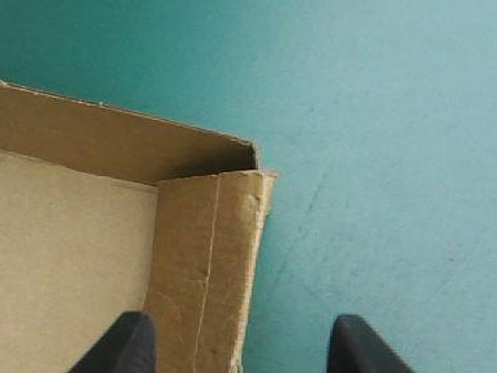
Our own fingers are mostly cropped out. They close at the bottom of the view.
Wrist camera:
distance left right from fingers to the box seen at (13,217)? Use a full sentence.
=> The left/right displacement of the box relative to the tool tip is 12.0 cm left.
Say whether the smooth teal-green cover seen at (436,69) is less than 49 cm from the pincer tips.
=> Yep
Tool tip moves 40 cm along its heading. Still short of the box afterwards?
=> Nope
